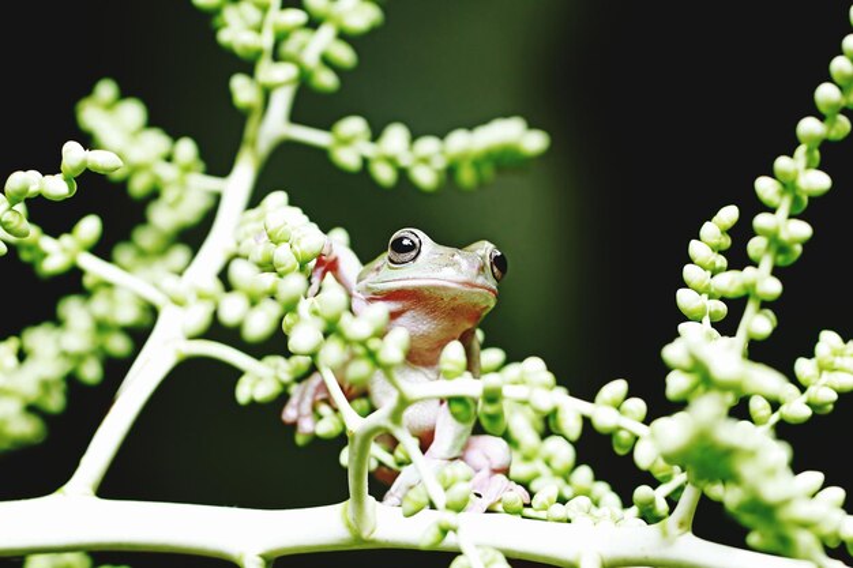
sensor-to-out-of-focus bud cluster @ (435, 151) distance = 42.8 cm
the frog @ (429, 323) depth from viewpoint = 41.7 cm
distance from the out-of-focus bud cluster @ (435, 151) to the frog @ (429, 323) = 4.6 cm
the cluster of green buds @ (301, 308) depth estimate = 32.3 cm
